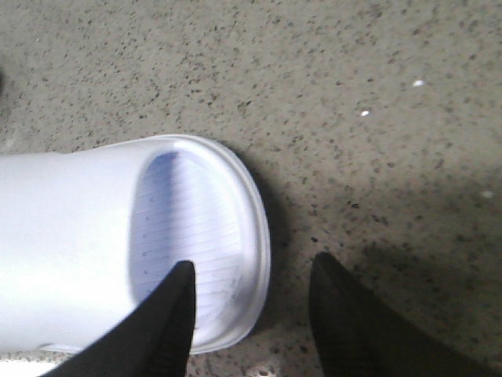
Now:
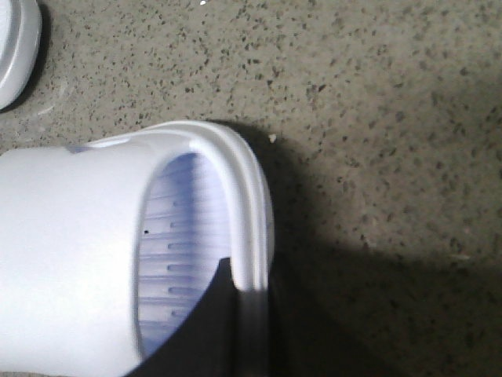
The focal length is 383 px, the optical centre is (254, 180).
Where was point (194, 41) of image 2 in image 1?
[145, 81]
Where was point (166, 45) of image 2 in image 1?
[121, 87]
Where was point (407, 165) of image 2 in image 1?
[310, 144]
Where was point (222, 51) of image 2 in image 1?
[170, 86]
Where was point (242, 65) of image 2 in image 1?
[187, 94]
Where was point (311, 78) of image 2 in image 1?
[240, 98]
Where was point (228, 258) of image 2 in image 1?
moved
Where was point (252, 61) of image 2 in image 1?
[195, 91]
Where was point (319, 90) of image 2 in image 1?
[247, 105]
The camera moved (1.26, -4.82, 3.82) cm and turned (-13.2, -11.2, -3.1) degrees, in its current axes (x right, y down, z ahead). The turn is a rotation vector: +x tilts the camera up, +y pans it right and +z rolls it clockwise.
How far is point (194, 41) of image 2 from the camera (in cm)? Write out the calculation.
In image 1: (145, 81)
Lens distortion: small
With the camera's turn undone = (145, 81) rotated by (13.2, 11.2, 3.1) degrees = (225, -20)
Parallax in y = -20 - 41 = -61 px
Pixels from centre = -20 - 180 = -200 px
Depth = (focal length · move down - pixels from centre · move ahead) / parallax = (383 · (-4.82) - (-200) · 3.82) / (-61) = (-1846.06 - (-764)) / (-61) = -1082.06 / (-61) = 17.7 cm
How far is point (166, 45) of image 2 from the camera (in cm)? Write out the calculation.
In image 1: (121, 87)
Lens distortion: small
With the camera's turn undone = (121, 87) rotated by (13.2, 11.2, 3.1) degrees = (201, -12)
Parallax in y = -12 - 45 = -57 px
Pixels from centre = -12 - 180 = -192 px
Depth = (focal length · move down - pixels from centre · move ahead) / parallax = (383 · (-4.82) - (-192) · 3.82) / (-57) = (-1846.06 - (-733.44)) / (-57) = -1112.62 / (-57) = 19.5 cm
